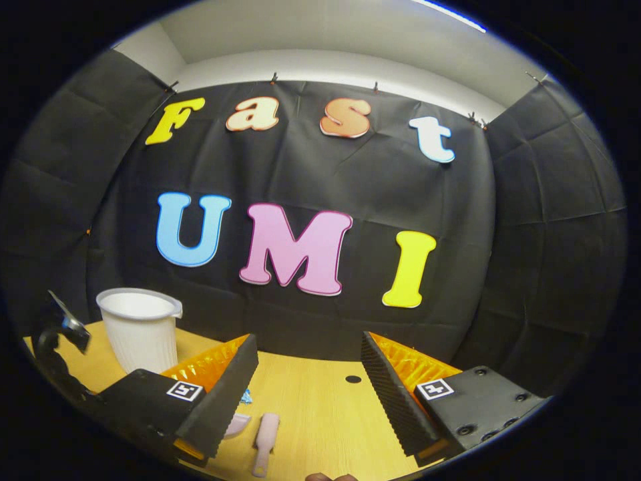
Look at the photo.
depth to the bin at <139, 329>: 287 millimeters.
distance the bin at <139, 329> to the point at <469, 246>: 1091 millimeters.
the point at <328, 170> depth (from camera): 721 millimeters.
camera depth of the point at <276, 363>: 625 millimeters.
the point at <469, 246> depth: 721 millimeters.
range the point at <259, 244> to the point at <328, 170>: 382 millimeters.
the point at <259, 244> distance from lens: 711 millimeters.
depth at the point at <129, 264>: 673 millimeters.
